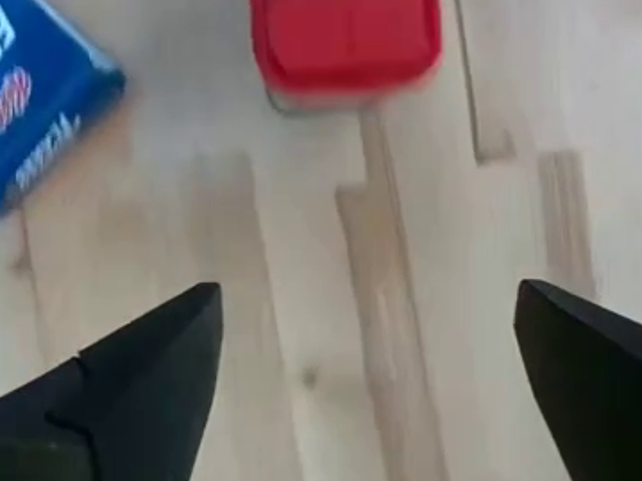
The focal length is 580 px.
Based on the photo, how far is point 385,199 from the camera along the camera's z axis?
228 millimetres

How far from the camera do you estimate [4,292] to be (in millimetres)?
223

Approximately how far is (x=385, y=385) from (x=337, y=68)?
0.141 m

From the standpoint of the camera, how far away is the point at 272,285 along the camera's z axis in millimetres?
230

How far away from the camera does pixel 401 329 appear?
0.773 ft

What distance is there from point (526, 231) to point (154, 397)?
0.191 meters

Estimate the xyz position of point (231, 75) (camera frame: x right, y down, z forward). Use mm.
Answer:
(-34, -62, 218)

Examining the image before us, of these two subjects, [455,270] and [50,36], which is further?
[455,270]

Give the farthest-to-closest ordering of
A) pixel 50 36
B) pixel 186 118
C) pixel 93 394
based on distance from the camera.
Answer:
1. pixel 186 118
2. pixel 50 36
3. pixel 93 394

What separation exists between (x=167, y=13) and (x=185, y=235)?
8.4cm

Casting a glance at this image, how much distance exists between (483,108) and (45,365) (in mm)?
198

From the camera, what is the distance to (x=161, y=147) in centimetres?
22.0

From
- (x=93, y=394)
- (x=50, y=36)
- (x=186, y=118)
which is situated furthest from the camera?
(x=186, y=118)

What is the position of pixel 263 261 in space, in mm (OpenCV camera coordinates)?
(-22, 8, 228)

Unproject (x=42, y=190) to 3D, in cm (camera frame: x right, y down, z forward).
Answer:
(-10.5, -1.9, 21.9)

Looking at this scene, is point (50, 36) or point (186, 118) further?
point (186, 118)

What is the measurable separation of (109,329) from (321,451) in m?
0.097

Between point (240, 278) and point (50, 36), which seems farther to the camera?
point (240, 278)

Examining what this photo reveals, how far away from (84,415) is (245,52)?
18.0 centimetres

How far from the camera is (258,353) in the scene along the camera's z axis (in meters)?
0.233

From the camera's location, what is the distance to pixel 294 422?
23.8cm

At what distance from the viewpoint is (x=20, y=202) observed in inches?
8.62

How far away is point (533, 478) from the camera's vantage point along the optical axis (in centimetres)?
24.8
